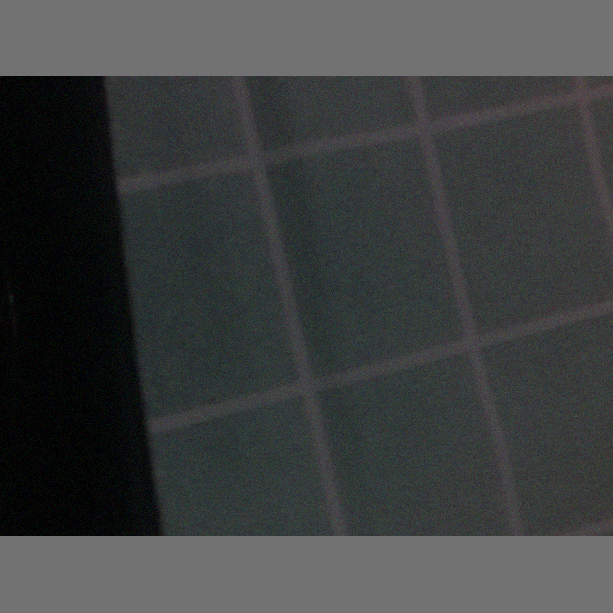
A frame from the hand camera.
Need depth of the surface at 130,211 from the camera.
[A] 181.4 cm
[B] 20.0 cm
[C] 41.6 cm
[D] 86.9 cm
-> [B] 20.0 cm
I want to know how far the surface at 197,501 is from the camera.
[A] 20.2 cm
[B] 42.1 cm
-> [A] 20.2 cm
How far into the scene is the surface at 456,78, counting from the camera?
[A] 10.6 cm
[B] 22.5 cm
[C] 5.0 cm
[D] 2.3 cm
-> [B] 22.5 cm
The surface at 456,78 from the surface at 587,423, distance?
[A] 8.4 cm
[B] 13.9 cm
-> [A] 8.4 cm
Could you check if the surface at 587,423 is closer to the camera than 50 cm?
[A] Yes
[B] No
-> [A] Yes
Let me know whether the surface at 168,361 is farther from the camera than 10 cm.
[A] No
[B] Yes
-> [B] Yes
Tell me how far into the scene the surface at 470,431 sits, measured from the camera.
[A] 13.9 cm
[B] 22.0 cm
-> [B] 22.0 cm
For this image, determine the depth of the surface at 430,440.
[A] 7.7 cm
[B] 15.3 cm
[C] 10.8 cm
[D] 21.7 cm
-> [D] 21.7 cm
